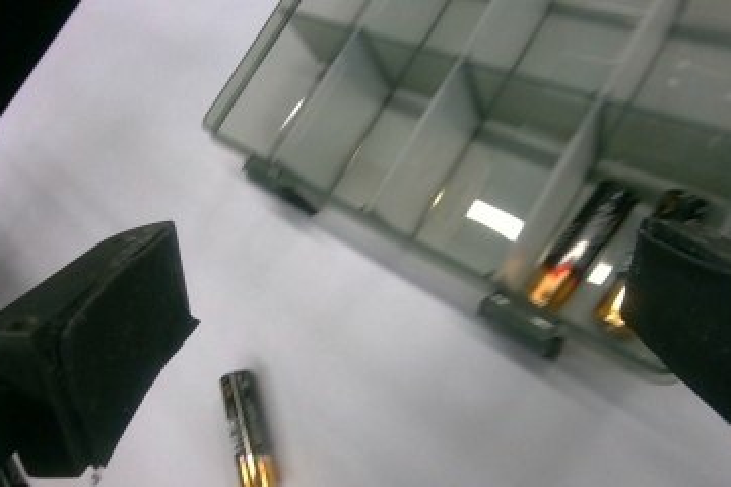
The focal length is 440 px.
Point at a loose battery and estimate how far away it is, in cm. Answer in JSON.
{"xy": [248, 435], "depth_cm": 17.7}
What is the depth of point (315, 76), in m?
0.228
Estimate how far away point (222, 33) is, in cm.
28.0
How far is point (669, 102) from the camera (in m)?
0.159
